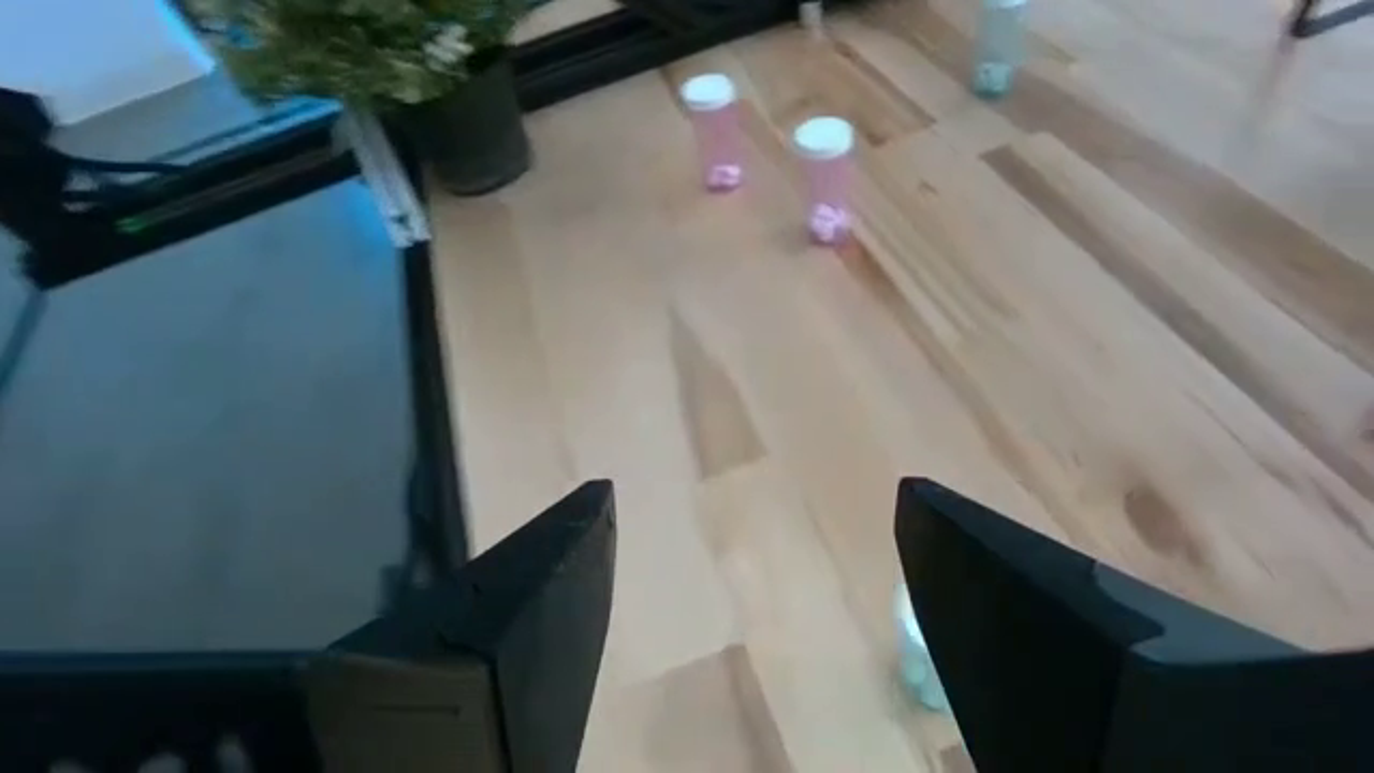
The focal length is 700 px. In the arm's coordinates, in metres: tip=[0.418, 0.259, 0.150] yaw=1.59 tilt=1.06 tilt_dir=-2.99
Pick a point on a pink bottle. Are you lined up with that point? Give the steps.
Pink bottle: at (709, 93)
Spot straight below the gripper: (843, 740)
Offset right in the picture ≈ -0.028 m
Offset up in the picture ≈ 0.306 m
Picture right, in the arm's axes = (cos(yaw), sin(yaw)) = (cos(1.59), sin(1.59)) = (-0.019, 1.000)
Picture up, in the arm's axes = (-sin(yaw), cos(yaw)) = (-1.000, -0.019)
Move = offset right × picture right + offset up × picture up = -0.028 × (-0.019, 1.000) + 0.306 × (-1.000, -0.019) = (-0.305, -0.034) m
Target = tip + move = (0.418, 0.259) + (-0.305, -0.034) = (0.113, 0.225) m
Distance to move = √((-0.305)² + (-0.034)²) = 0.307 m
Lined up (within 0.02 m)? 0.307 ≥ 0.02, so no
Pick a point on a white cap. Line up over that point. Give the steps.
White cap: at (823, 138)
Spot straight below the gripper: (843, 740)
Offset right in the picture ≈ 0.026 m, ignoring height (the point only appears left of the landing spot because of the viewpoint)
Offset up in the picture ≈ 0.246 m
Picture right, in the arm's axes = (cos(yaw), sin(yaw)) = (cos(1.59), sin(1.59)) = (-0.019, 1.000)
Picture up, in the arm's axes = (-sin(yaw), cos(yaw)) = (-1.000, -0.019)
Move = offset right × picture right + offset up × picture up = 0.026 × (-0.019, 1.000) + 0.246 × (-1.000, -0.019) = (-0.246, 0.021) m
Target = tip + move = (0.418, 0.259) + (-0.246, 0.021) = (0.172, 0.280) m
Distance to move = √((-0.246)² + 0.021²) = 0.247 m
Lined up before moving (within 0.02 m)? 0.247 ≥ 0.02, so no
